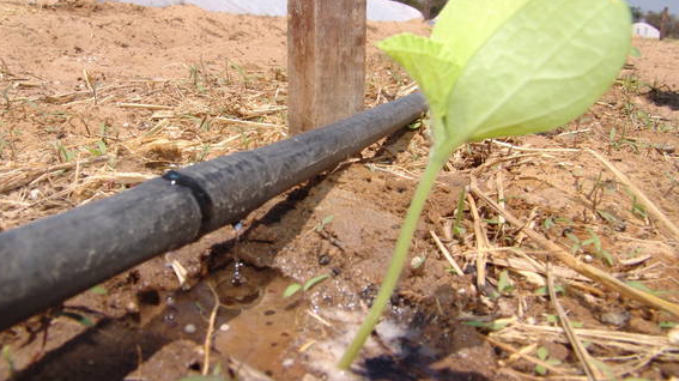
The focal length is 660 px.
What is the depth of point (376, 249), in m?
0.199
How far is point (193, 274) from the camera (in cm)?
18.8
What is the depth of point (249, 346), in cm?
16.3
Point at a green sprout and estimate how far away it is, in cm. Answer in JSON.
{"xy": [504, 78], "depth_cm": 12.6}
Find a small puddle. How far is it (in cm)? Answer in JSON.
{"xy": [279, 326], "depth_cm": 17.2}
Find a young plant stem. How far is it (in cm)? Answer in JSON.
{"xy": [399, 253], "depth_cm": 13.7}
